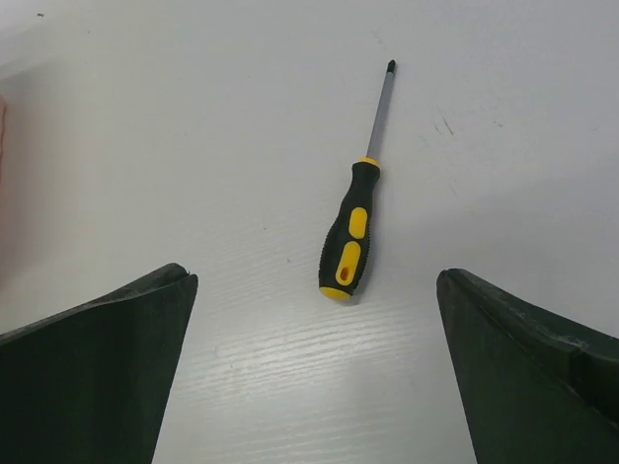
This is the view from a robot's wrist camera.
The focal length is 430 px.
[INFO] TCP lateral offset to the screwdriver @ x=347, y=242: 1.9 cm right
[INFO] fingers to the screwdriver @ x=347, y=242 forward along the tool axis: 8.5 cm
